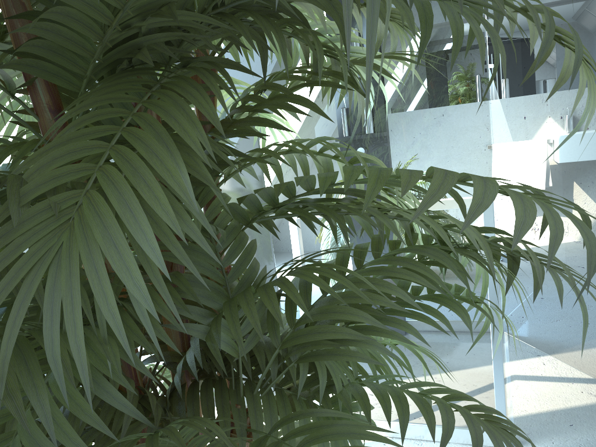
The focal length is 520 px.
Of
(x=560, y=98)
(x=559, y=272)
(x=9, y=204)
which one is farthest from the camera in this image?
(x=560, y=98)

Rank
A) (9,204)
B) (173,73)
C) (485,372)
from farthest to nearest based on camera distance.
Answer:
1. (485,372)
2. (173,73)
3. (9,204)

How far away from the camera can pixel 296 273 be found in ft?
1.53

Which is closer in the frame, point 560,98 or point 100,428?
point 100,428

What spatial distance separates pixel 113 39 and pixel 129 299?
0.24m

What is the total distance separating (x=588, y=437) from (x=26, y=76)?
1.93 metres

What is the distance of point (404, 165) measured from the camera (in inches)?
65.2

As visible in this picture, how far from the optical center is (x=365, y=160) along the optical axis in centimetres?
68

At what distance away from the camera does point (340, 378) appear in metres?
0.58

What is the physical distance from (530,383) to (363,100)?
75.1 inches

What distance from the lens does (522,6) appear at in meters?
0.55

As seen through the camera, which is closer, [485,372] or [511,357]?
[485,372]

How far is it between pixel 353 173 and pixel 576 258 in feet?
6.57

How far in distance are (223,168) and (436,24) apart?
120 centimetres

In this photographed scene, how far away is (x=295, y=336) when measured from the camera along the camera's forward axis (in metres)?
0.54

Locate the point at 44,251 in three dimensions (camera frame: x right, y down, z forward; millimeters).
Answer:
(-150, 16, 305)

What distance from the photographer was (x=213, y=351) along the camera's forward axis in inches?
19.6

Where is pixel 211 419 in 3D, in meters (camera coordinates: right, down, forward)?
(-0.09, 0.21, 0.54)

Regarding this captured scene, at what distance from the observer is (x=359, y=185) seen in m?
0.75

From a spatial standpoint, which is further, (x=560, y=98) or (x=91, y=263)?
(x=560, y=98)

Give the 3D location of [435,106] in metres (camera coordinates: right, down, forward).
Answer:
(0.42, -0.36, 1.59)

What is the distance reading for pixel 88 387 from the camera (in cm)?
28

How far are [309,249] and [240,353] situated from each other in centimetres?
127
